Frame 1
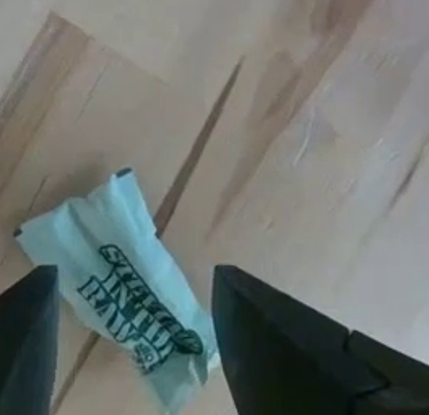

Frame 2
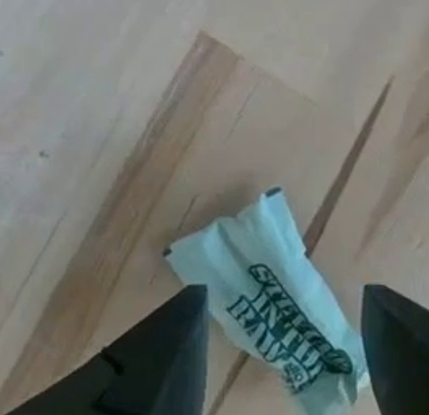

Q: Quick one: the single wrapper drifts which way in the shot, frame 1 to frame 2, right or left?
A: right
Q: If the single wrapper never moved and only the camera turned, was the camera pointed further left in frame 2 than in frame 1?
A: yes
